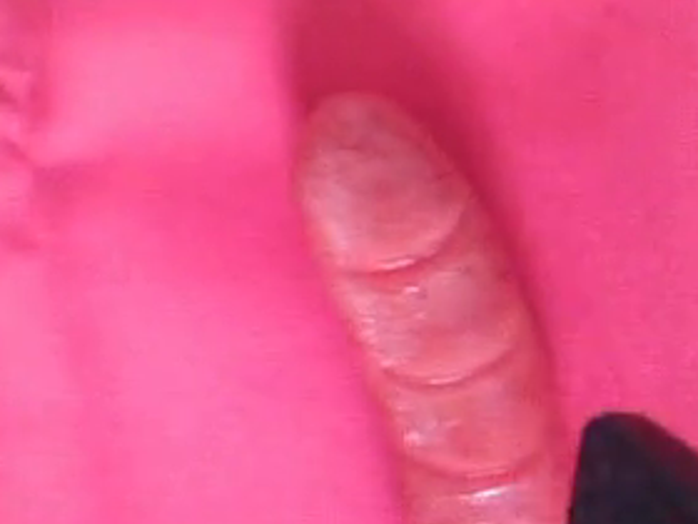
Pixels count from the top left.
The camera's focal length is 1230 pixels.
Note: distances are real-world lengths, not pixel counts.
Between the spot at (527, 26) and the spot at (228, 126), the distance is five centimetres.
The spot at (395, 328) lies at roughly nineteen centimetres from the camera.
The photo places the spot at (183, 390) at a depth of twenty-one centimetres.
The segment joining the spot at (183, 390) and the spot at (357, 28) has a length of seven centimetres.
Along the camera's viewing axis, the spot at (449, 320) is nineteen centimetres out.
